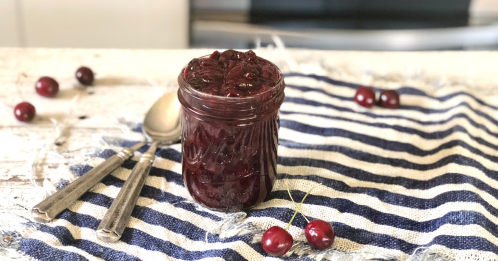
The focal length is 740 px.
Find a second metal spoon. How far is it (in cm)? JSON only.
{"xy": [133, 184], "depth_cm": 54.3}
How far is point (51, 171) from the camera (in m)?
0.56
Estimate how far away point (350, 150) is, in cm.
60.8
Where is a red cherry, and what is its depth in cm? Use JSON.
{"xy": [319, 234], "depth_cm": 49.4}
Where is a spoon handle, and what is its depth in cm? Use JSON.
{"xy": [80, 186], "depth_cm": 53.8}
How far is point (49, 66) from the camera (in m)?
0.73
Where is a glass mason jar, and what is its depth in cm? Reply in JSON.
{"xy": [229, 145], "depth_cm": 50.0}
